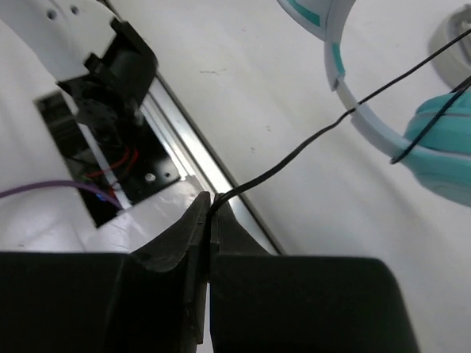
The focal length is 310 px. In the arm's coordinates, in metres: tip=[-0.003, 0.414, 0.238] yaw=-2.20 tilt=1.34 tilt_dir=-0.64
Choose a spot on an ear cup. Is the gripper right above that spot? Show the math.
Ear cup: at (450, 134)
Where the gripper would land: (213, 267)
Offset right in the image ≈ 0.137 m
Offset up in the image ≈ 0.044 m
Image right, in the arm's axes = (cos(yaw), sin(yaw)) = (cos(-2.20), sin(-2.20)) = (-0.589, -0.808)
Image up, in the arm's axes = (-sin(yaw), cos(yaw)) = (0.808, -0.589)
Move = offset right × image right + offset up × image up = 0.137 × (-0.589, -0.808) + 0.044 × (0.808, -0.589) = (-0.045, -0.137) m
Target = tip + move = (-0.003, 0.414) + (-0.045, -0.137) = (-0.048, 0.277) m
Distance to move = √((-0.045)² + (-0.137)²) = 0.144 m
Lined up (within 0.02 m)? 0.144 ≥ 0.02, so no
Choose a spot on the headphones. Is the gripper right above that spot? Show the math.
Headphones: at (320, 3)
Where the gripper would land: (213, 267)
Offset right in the image ≈ 0.070 m
Offset up in the image ≈ 0.138 m
Image right, in the arm's axes = (cos(yaw), sin(yaw)) = (cos(-2.20), sin(-2.20)) = (-0.589, -0.808)
Image up, in the arm's axes = (-sin(yaw), cos(yaw)) = (0.808, -0.589)
Move = offset right × image right + offset up × image up = 0.070 × (-0.589, -0.808) + 0.138 × (0.808, -0.589) = (0.070, -0.138) m
Target = tip + move = (-0.003, 0.414) + (0.070, -0.138) = (0.067, 0.276) m
Distance to move = √(0.070² + (-0.138)²) = 0.155 m
Lined up (within 0.02 m)? 0.155 ≥ 0.02, so no
